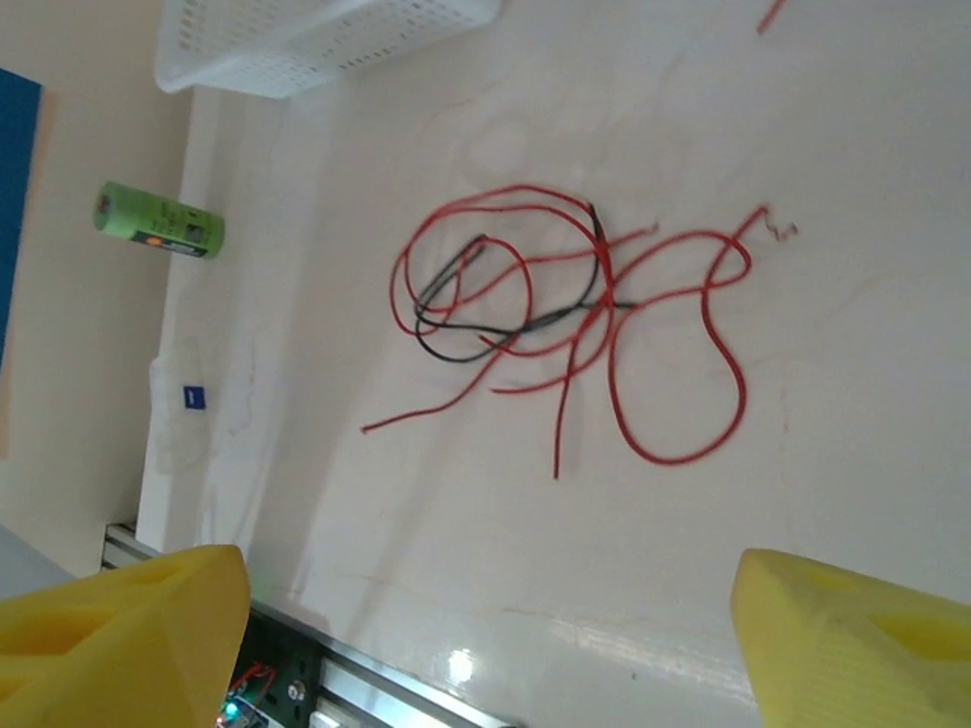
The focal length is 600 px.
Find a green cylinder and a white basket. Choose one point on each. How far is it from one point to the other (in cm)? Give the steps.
Green cylinder: at (129, 213), depth ≈ 55.4 cm
White basket: at (275, 49), depth ≈ 43.1 cm
Offset across the image ≈ 20.0 cm
Depth offset = 55.4 − 43.1 = 12.3 cm
Distance = √(offset across the image² + depth offset²) = √(20.0² + 12.3²) = 23.5 cm
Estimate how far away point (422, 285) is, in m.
0.442
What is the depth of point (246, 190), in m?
0.609
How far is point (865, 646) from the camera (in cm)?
6.4
